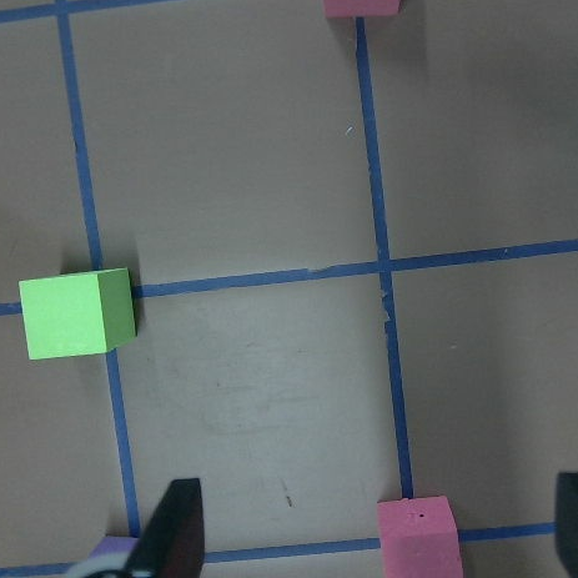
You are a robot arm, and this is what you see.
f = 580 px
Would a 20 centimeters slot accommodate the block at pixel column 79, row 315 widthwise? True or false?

true

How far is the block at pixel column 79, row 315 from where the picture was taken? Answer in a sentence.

Relative to the camera, the block at pixel column 79, row 315 sits at a depth of 42.9 centimeters.

